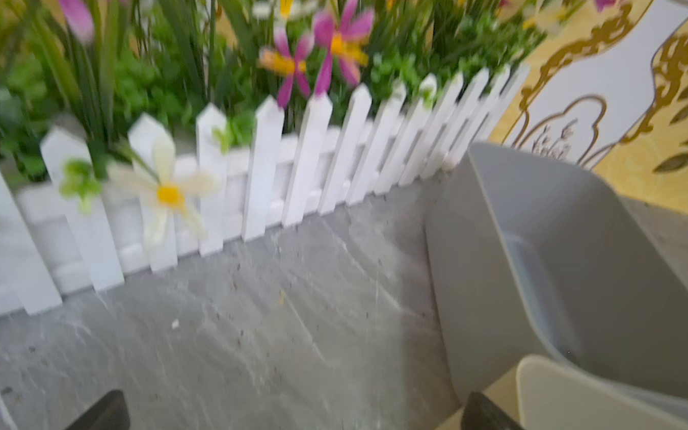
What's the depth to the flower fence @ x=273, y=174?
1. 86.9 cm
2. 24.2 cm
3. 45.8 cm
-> 2
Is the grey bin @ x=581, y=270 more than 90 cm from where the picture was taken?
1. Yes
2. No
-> 2
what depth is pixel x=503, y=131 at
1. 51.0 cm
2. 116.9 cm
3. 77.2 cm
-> 1
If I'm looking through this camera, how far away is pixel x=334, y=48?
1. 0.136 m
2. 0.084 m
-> 1
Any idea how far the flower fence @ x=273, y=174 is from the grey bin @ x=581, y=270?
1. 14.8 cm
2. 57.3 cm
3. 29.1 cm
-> 3
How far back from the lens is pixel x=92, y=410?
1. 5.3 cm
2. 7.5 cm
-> 2
